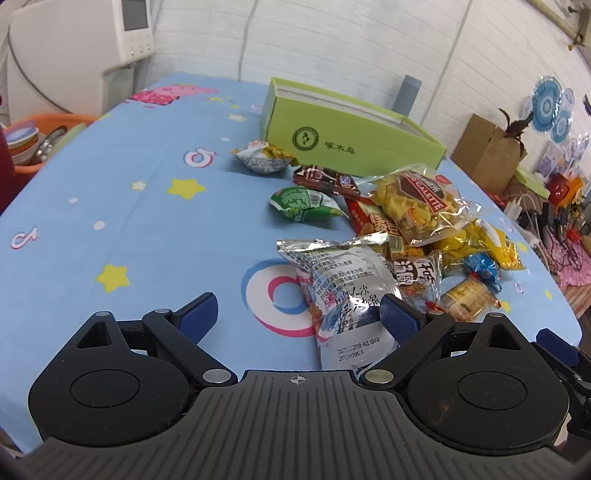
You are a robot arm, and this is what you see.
Question: farther from camera: pixel (155, 153) than pixel (311, 96)? Write 1 for yes and 0 for no.
Answer: 0

Question: Less than 44 centimetres from the camera: is that where pixel (448, 231) is? Write 1 for yes and 0 for no.
Answer: 1

Question: Could you estimate how far pixel (277, 218) is from the camera in cm?
Answer: Around 28.1 centimetres.

Question: From the camera, how far is pixel (149, 324) in cm?
Answer: Around 8.0 centimetres.

Question: Checking: how far is pixel (308, 220) from my camera right now in cm?
Answer: Around 28.8 centimetres.

Question: What's the camera depth reading for pixel (224, 48) in cm?
Answer: Around 68.4 centimetres.

Question: Based on this photo, what's the distance between pixel (224, 48) and pixel (155, 153) in cm?
Answer: Around 59.2 centimetres.

Question: From pixel (277, 218), how far is pixel (149, 324) in cm?
Answer: Around 20.8 centimetres.

